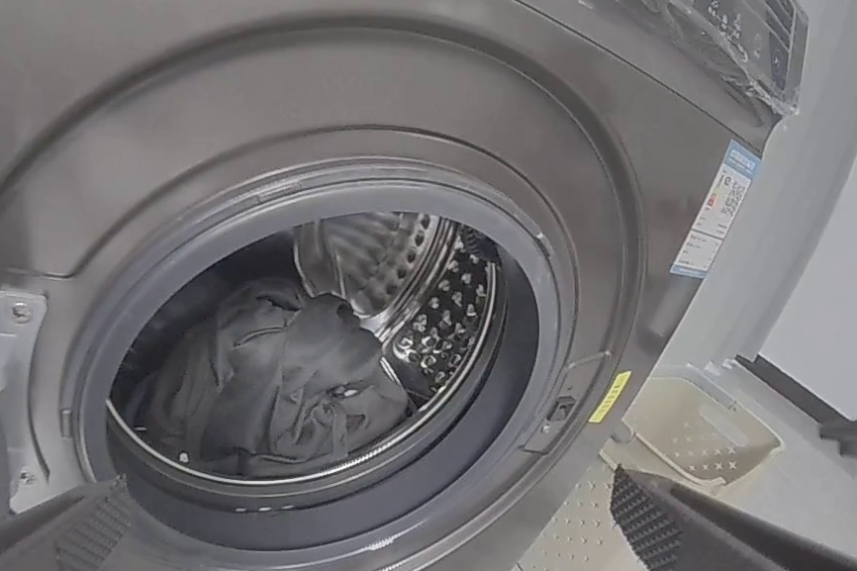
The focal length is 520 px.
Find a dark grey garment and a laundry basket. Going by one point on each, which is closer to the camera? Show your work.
Dark grey garment: at (276, 383), depth ≈ 42.1 cm
Laundry basket: at (686, 430), depth ≈ 85.6 cm
Depths: 42.1 < 85.6
Closer: dark grey garment
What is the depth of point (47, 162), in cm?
18.3
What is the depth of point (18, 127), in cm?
17.0
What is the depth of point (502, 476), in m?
0.40
